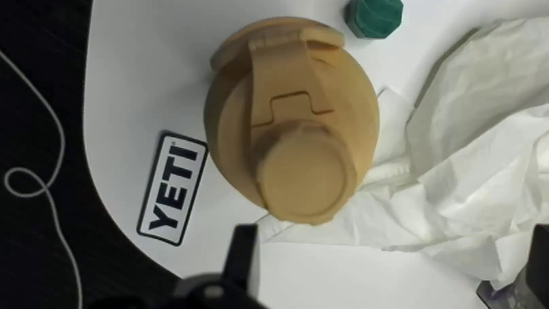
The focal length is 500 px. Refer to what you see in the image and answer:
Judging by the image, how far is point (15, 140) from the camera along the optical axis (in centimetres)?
130.4

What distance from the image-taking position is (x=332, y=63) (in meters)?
0.23

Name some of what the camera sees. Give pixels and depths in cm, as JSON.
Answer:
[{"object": "green block", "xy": [374, 12], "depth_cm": 41.1}]

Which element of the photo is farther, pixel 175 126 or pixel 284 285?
pixel 284 285

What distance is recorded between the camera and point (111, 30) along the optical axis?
0.45 metres

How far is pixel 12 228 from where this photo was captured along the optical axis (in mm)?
1356

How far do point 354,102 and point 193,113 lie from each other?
272 millimetres

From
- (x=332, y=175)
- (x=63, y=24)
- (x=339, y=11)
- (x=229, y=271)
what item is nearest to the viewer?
(x=229, y=271)

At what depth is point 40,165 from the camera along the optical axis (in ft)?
4.33

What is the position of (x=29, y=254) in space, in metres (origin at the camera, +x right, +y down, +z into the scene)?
(-0.659, 0.272, 1.373)

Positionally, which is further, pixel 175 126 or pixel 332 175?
pixel 175 126

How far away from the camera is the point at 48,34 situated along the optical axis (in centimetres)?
124.7

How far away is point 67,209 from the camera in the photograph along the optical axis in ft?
4.42

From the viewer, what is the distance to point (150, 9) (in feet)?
1.46

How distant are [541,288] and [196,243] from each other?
1.274 ft

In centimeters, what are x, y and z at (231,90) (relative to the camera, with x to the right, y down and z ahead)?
(-1.9, -2.8, 22.3)

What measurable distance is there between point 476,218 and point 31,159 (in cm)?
119.2

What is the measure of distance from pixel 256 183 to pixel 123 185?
313 mm
